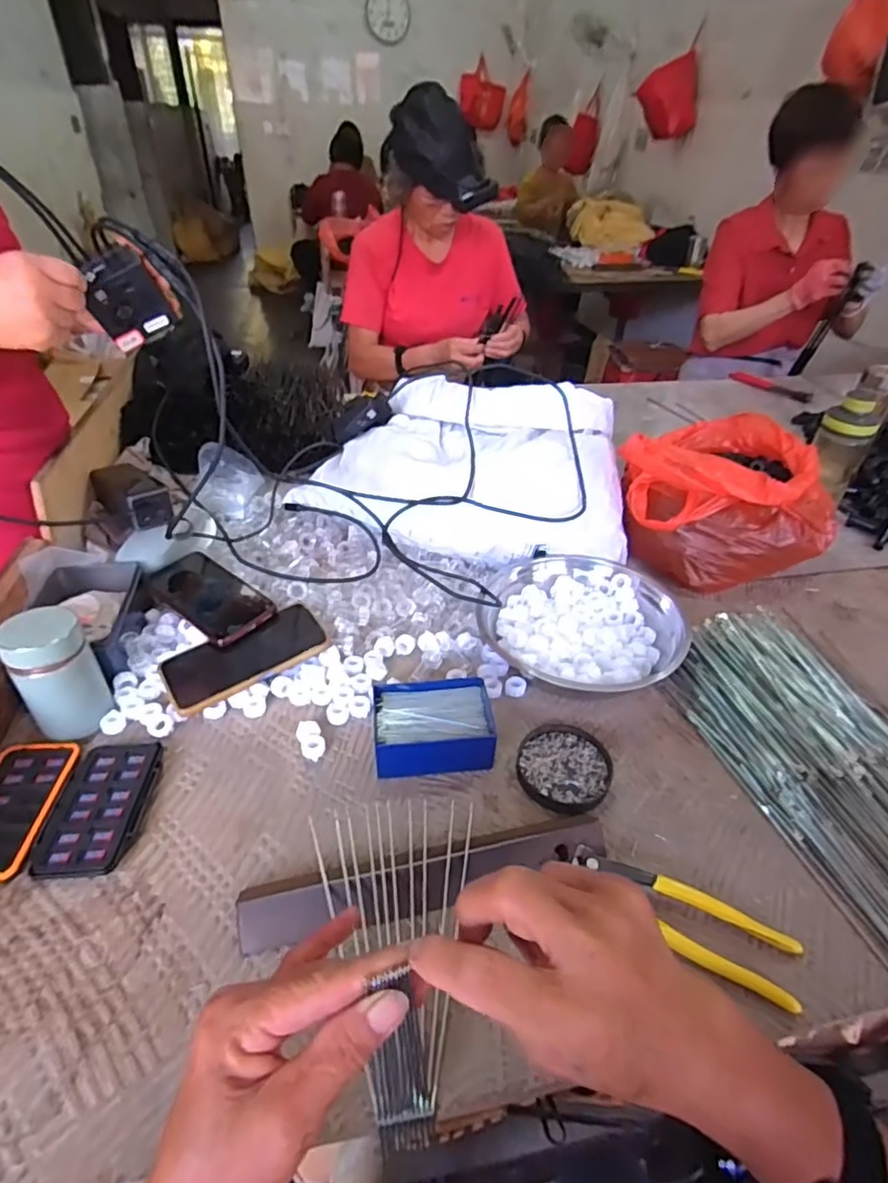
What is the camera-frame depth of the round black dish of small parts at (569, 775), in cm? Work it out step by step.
Opposite edges: (515, 769), (613, 769)
True span across the line of sight ≈ 9.2 cm
Span in pixels = 613 - 515 = 98 px
Focal length ≈ 590 px
Depth = focal length * true span / span in pixels = 590 * 9.2 / 98 = 55.4 cm
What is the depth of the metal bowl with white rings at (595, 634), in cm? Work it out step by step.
Opposite edges: (480, 606), (688, 651)
True span across the line of sight ≈ 23.9 cm
Span in pixels = sqrt((688 - 480)^2 + (651 - 606)^2) = 213 px
Depth = focal length * true span / span in pixels = 590 * 23.9 / 213 = 66.2 cm
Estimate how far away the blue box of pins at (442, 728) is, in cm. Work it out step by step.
Opposite edges: (373, 728), (495, 728)
True span across the line of sight ≈ 11.6 cm
Span in pixels = 495 - 373 = 122 px
Depth = focal length * true span / span in pixels = 590 * 11.6 / 122 = 56.1 cm
